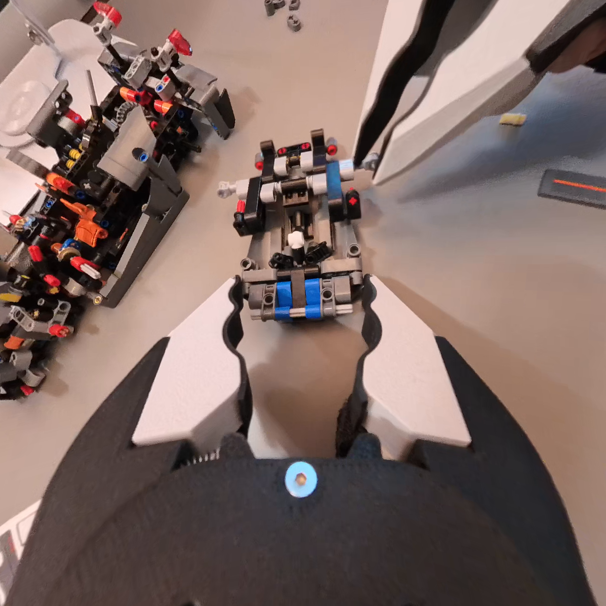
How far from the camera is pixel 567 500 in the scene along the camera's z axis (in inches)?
4.41

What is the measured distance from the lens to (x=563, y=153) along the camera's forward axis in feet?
0.475

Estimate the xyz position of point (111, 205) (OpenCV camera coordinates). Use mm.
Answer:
(-131, -67, 175)

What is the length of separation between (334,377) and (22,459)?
222mm

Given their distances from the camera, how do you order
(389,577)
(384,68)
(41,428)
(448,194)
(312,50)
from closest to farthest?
(389,577)
(384,68)
(448,194)
(41,428)
(312,50)

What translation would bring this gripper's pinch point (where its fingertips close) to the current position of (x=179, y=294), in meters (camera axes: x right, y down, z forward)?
(-0.087, 0.010, 0.027)

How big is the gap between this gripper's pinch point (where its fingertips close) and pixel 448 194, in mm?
101

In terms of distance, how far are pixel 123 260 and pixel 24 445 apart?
0.145m

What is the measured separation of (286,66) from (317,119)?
0.063 metres

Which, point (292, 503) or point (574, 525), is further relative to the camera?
point (574, 525)

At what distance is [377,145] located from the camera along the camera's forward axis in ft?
0.556

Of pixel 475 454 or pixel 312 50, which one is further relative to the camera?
pixel 312 50

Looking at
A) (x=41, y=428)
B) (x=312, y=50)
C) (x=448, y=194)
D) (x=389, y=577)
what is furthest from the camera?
(x=312, y=50)

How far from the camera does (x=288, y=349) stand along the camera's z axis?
0.504 ft

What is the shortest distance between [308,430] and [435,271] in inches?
4.51

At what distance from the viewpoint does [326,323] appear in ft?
0.500

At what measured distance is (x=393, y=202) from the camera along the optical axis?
0.160 meters

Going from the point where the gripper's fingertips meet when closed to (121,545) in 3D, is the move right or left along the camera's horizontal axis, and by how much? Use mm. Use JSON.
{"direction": "left", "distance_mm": 30}

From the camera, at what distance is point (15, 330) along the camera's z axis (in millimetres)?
166

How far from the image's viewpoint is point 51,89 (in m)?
0.251

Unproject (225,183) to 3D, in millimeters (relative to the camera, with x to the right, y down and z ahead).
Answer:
(-51, -79, 167)

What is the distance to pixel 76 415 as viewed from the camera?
6.83 inches

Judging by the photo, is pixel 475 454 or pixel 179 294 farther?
pixel 179 294

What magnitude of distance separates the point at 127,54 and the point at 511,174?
28.7 centimetres

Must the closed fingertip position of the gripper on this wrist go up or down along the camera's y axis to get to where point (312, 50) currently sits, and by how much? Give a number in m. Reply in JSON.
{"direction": "up", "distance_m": 0.186}

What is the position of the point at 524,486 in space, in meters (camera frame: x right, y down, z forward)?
(0.045, 0.037, 0.052)

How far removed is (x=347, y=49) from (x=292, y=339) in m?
0.224
